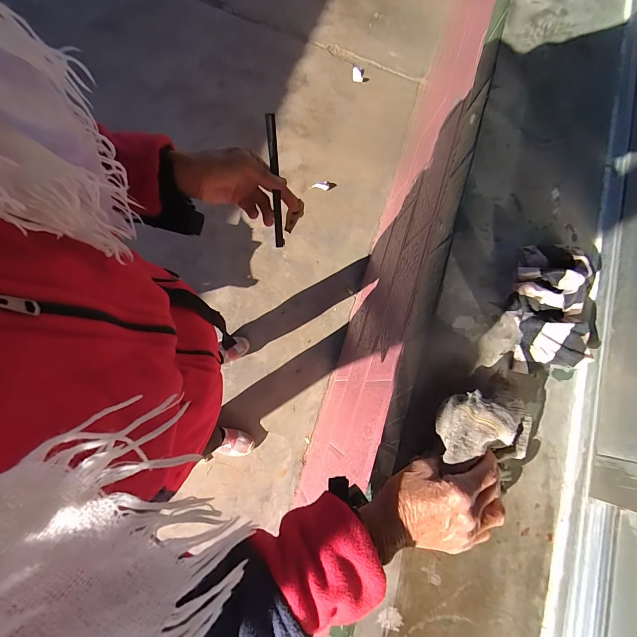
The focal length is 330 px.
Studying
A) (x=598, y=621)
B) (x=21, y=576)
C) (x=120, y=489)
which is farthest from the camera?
(x=598, y=621)

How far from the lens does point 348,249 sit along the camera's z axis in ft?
4.780

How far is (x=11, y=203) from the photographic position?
0.146 metres

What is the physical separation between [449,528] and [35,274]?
367 millimetres

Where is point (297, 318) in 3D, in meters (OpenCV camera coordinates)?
(-0.088, -0.002, 1.390)

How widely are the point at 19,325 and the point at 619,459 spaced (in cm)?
50.7

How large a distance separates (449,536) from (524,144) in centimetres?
51.4

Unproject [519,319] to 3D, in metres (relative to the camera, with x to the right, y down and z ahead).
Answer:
(0.253, 0.001, 0.419)

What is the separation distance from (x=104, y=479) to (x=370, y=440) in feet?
2.117

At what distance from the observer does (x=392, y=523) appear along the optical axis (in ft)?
0.996

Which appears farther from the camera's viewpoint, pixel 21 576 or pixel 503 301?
pixel 503 301

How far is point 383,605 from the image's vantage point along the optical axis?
0.347 metres

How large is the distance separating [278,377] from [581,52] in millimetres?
1182

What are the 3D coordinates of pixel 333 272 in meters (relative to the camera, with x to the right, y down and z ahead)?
(0.065, -0.201, 1.438)

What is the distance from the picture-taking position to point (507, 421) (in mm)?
334

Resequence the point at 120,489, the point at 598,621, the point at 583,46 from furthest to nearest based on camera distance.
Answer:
1. the point at 583,46
2. the point at 598,621
3. the point at 120,489

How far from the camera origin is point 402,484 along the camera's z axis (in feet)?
1.047

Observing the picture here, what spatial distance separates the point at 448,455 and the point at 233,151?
40.1 centimetres

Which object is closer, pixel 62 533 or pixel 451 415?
pixel 62 533

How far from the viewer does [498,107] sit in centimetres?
48.8

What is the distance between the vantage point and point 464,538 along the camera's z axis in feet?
0.994

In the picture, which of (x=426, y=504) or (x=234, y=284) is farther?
(x=234, y=284)

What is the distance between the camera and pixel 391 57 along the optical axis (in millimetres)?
1589
